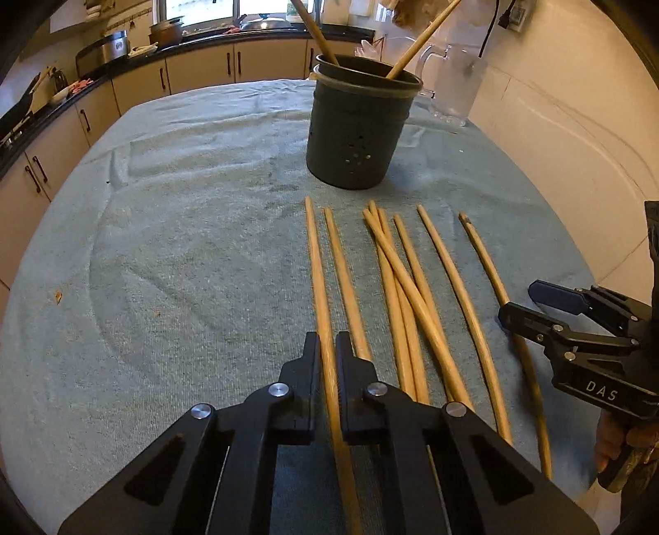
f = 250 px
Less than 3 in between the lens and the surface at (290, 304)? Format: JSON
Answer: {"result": false}
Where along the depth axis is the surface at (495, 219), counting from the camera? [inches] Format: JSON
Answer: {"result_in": 8.4}
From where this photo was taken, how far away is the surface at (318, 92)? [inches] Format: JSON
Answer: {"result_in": 5.8}
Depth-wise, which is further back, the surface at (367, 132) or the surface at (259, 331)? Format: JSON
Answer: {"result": "surface at (367, 132)"}
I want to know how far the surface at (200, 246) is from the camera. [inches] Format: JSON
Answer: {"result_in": 6.1}
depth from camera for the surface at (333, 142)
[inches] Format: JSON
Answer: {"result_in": 6.8}
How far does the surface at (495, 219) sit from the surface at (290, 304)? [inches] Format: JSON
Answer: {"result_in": 8.6}
